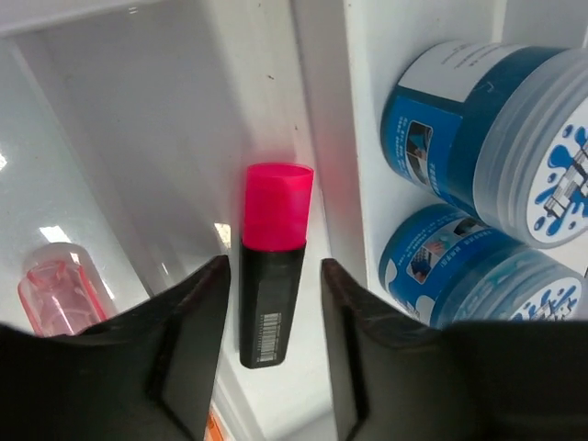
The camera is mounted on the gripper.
Looking through the camera, the pink highlighter at pixel (278, 187) is about 13.3 centimetres away.
The width of the pink highlighter at pixel (278, 187) is 2.5 centimetres.
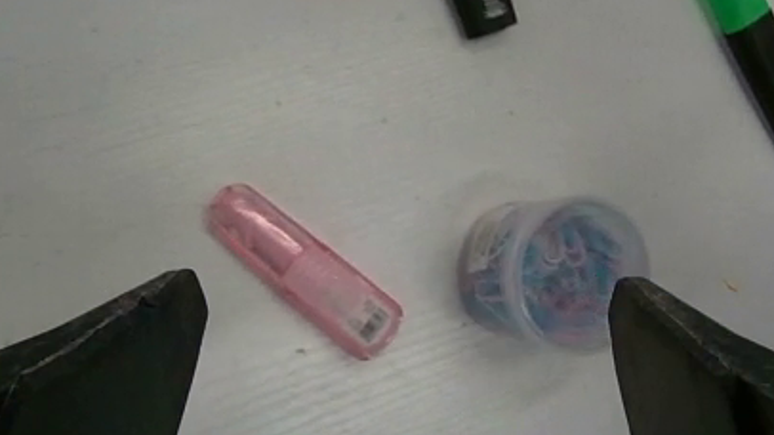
Looking through the camera, the pink marker at pixel (315, 281) is about 27.9 centimetres away.
The width of the pink marker at pixel (315, 281) is 2.5 centimetres.
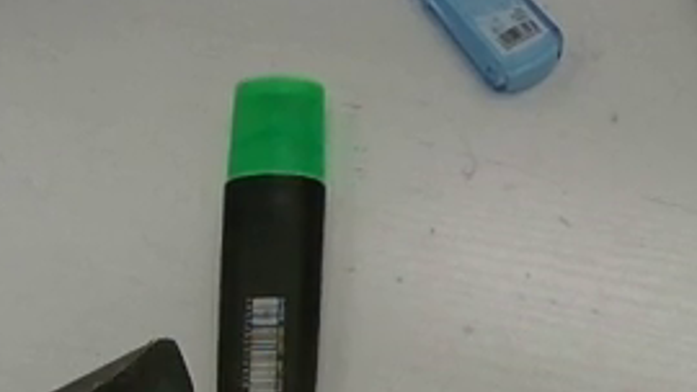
Looking through the camera, the green cap is about 28.1 centimetres away.
The width of the green cap is 2.5 centimetres.
